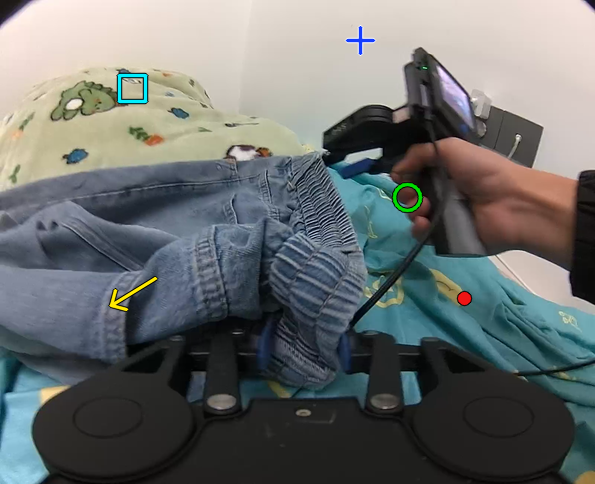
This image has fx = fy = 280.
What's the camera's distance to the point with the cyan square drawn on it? about 0.503 m
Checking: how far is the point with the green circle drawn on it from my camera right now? about 0.236 m
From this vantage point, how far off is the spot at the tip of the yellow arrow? about 0.102 m
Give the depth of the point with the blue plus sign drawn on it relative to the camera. about 0.538 m
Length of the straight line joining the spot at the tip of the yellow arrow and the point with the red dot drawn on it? about 0.323 m
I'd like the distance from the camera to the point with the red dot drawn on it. about 0.275 m
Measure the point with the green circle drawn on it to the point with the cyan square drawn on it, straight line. about 0.697 m
